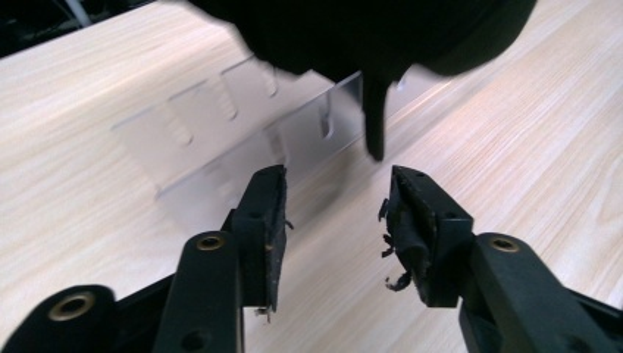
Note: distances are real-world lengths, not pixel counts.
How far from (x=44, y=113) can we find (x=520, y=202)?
0.420 metres

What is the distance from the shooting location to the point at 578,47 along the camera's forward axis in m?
0.319

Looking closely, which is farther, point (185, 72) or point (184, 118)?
point (185, 72)

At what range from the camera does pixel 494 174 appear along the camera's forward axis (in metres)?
0.235

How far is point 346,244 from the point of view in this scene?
0.687ft

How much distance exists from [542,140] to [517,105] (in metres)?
0.042

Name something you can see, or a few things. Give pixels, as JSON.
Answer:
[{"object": "narrow black strap", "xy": [375, 119]}]

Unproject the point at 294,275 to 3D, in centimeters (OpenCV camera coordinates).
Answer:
(-1.1, 6.2, 19.9)

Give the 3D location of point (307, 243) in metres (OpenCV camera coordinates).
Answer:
(-0.003, 0.044, 0.211)

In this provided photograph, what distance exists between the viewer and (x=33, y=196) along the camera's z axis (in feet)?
0.811

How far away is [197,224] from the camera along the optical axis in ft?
0.630

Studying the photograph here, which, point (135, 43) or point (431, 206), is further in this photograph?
point (135, 43)

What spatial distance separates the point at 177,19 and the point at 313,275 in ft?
1.228

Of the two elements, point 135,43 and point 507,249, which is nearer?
point 507,249

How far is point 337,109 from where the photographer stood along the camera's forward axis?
0.212 m

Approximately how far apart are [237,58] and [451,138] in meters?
0.233

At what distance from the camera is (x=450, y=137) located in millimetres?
258

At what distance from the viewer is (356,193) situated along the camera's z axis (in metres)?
0.232
